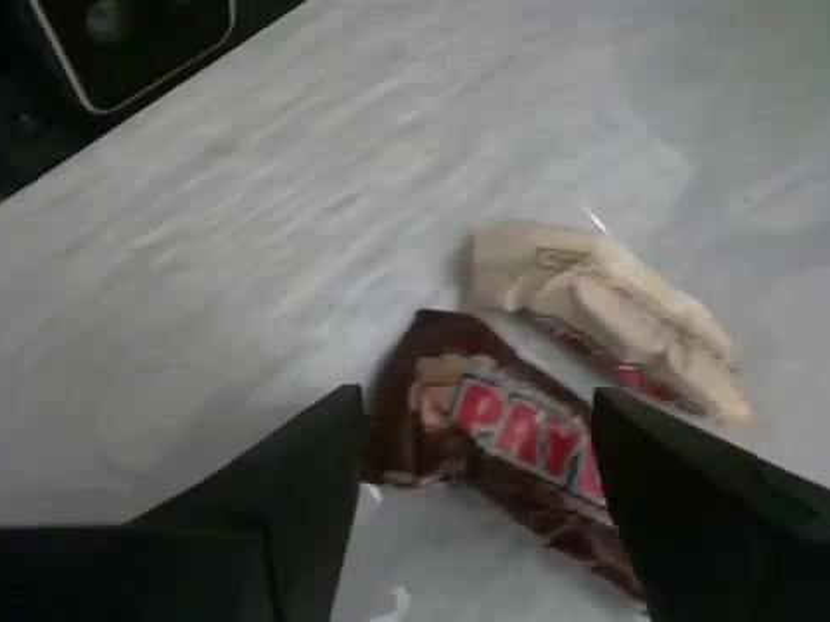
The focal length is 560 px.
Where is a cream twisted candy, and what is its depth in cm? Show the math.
Position in the image: (607, 311)
Opposite edges: (468, 237), (737, 368)
Apparent size = √((737 - 468)² + (368 - 237)²) = 299 px
Real size ≈ 7.4 cm
Distance from the camera = focal length · real size / apparent size = 560 · 7.4 / 299 = 13.9 cm
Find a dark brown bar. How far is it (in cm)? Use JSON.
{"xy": [521, 453], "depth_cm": 11.1}
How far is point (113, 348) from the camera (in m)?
0.114
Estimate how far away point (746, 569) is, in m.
0.063
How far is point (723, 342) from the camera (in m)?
0.137
